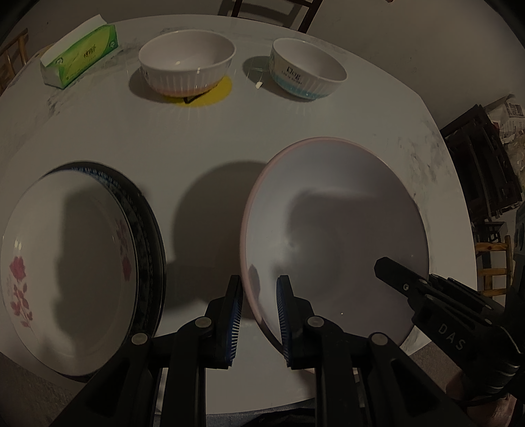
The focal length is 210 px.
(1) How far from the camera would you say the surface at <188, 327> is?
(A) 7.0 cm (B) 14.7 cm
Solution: A
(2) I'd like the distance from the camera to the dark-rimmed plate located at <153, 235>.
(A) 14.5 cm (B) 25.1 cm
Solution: A
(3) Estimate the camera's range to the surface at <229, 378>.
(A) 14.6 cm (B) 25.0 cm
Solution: A
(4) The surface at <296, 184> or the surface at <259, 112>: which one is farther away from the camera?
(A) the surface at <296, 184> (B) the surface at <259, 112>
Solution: B
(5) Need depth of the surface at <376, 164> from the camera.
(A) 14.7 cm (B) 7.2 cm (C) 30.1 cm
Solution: A
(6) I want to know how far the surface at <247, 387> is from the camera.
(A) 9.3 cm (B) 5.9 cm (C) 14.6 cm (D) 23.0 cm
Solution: C
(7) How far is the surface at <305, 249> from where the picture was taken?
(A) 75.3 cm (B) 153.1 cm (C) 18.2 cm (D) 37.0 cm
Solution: C
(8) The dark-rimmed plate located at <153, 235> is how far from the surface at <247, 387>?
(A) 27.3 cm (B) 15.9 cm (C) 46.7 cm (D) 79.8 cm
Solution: B
